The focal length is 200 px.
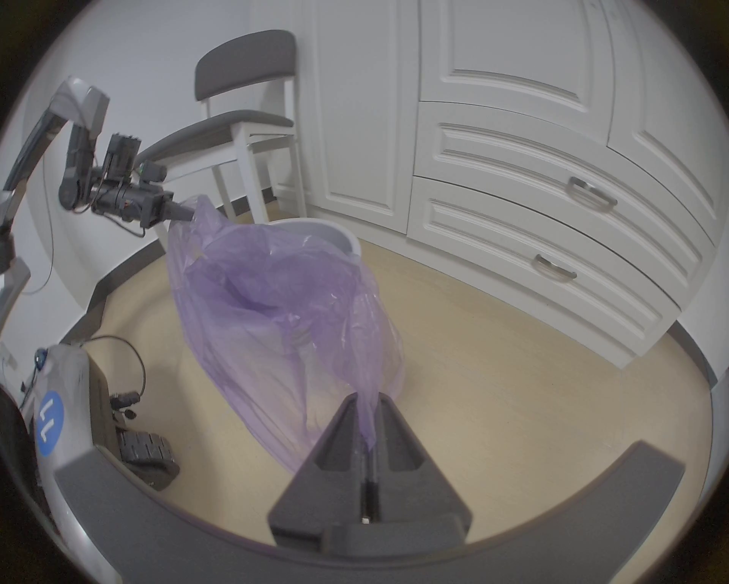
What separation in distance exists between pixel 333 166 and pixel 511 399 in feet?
2.646

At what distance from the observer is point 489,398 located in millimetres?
309

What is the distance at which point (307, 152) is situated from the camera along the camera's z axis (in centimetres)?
62.5

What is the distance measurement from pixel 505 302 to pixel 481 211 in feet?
0.876

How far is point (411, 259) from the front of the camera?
25.07 inches

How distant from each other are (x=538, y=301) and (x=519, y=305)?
5.7 centimetres

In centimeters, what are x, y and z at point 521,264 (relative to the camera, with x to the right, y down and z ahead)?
(38.1, -6.9, 39.6)

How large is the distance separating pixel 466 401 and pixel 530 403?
0.148m

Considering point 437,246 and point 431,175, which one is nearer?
point 431,175

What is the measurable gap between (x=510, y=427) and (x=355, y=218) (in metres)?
0.729

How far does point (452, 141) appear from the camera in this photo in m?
0.345

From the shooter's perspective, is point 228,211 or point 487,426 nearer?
point 487,426

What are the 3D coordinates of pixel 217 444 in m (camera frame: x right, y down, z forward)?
(-0.262, 0.271, 0.242)

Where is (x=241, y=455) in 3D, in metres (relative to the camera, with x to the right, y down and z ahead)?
(-0.207, 0.274, 0.238)

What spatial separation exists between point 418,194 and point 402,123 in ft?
0.608

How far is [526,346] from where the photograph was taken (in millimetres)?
381

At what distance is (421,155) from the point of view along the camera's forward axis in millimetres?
410

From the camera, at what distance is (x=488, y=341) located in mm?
401

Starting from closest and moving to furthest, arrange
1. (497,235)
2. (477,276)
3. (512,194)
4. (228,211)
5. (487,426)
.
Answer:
(487,426), (512,194), (497,235), (477,276), (228,211)

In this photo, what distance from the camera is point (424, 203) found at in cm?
48.5

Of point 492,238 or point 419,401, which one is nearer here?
point 419,401

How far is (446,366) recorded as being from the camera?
36.5 centimetres

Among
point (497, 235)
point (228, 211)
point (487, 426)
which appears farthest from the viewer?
point (228, 211)
